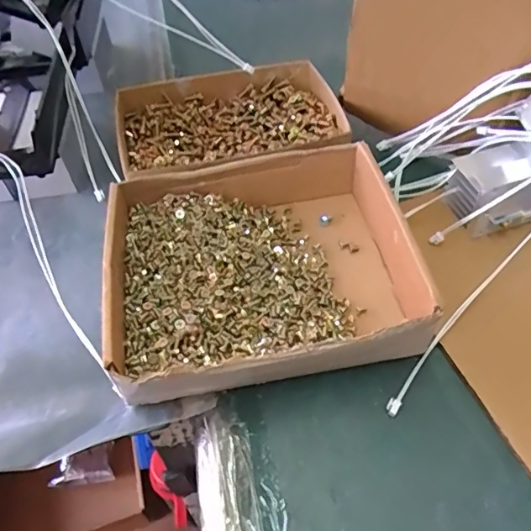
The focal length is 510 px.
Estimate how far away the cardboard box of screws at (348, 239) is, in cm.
37.9
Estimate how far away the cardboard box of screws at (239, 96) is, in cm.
48.8
